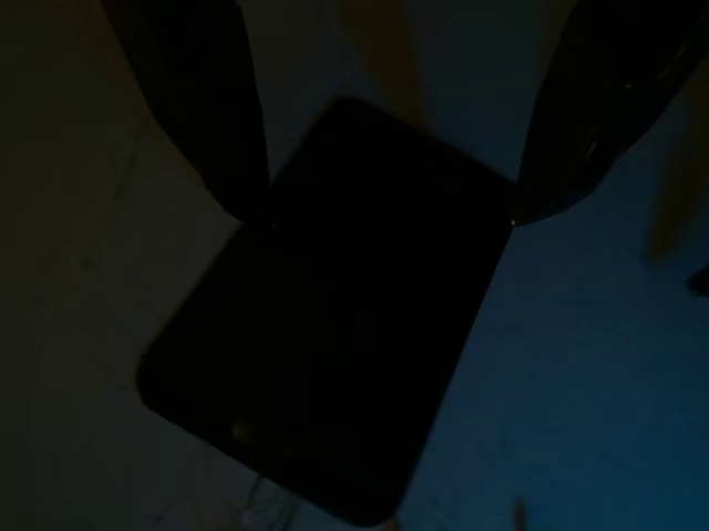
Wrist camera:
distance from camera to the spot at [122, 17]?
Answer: 6 cm
